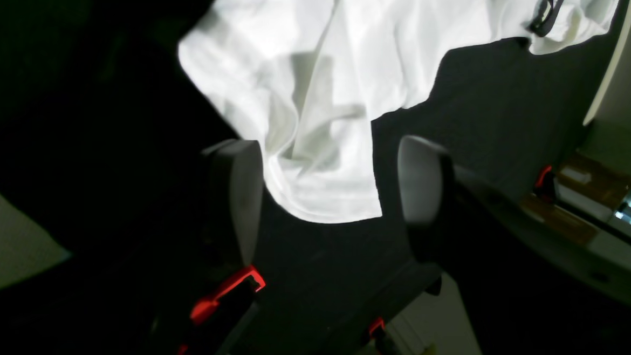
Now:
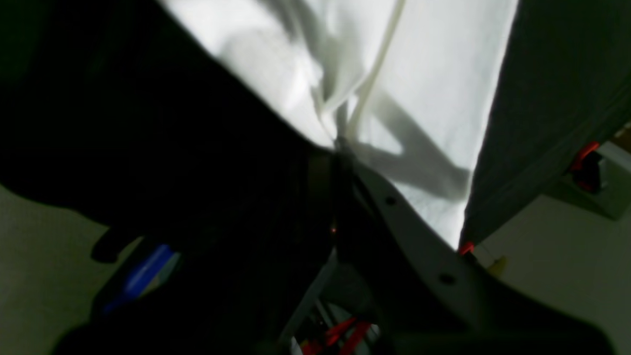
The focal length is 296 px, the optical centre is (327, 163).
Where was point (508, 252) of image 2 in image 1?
[439, 339]
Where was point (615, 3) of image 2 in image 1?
[447, 147]
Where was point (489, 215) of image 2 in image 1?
[393, 291]
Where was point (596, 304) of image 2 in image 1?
out of view
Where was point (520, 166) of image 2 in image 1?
[409, 249]
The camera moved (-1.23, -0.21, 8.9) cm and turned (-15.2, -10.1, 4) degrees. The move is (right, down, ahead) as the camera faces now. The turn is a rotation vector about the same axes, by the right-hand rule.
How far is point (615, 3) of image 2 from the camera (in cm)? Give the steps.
Match in image 1: (447, 147)
Lens distortion: too large to triangulate
Depth ≈ 20.1 cm
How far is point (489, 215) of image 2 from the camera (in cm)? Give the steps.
Match in image 1: (393, 291)
Lens distortion: small
With the camera's turn undone = (393, 291) rotated by (15.2, 10.1, -4) degrees = (450, 204)
Disparity in x = 450 - 489 = -39 px
Pixels from centre = 450 - 327 = 123 px
Depth = (focal length × move right - pixels from centre × move ahead) / disparity = (296 × (-1.23) - 123 × 8.9) / (-39) = (-364.08 - 1094.7) / (-39) = -1458.78 / (-39) = 37.4 cm
